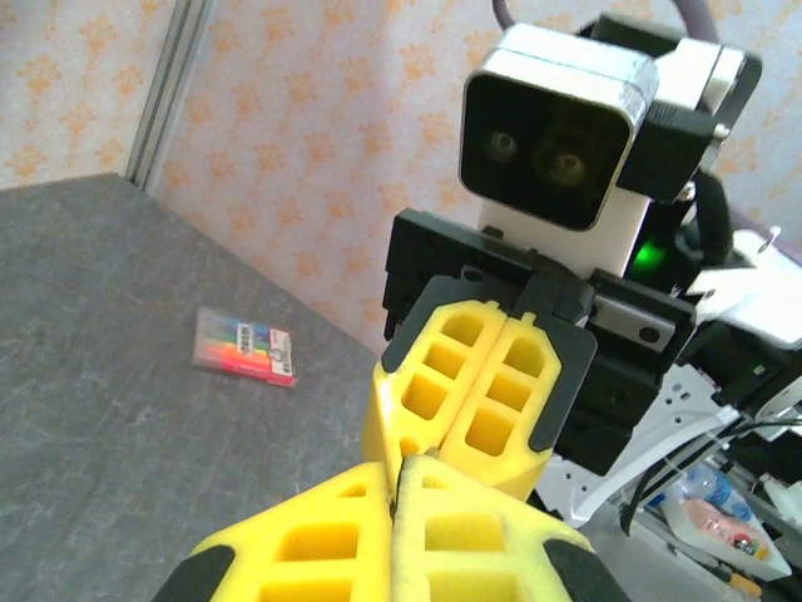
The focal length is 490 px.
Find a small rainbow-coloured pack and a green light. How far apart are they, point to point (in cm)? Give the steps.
Small rainbow-coloured pack: pixel (252, 350), depth ≈ 64.2 cm
Green light: pixel (649, 256), depth ≈ 24.0 cm
Offset in the image plane ≈ 32.2 cm
Depth offset = 64.2 - 24.0 = 40.2 cm
Straight-line distance = √(offset in the image plane² + depth offset²) = √(32.2² + 40.2²) = 51.5 cm
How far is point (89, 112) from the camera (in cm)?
71.6
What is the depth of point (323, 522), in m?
0.07
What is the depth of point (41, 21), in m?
0.58
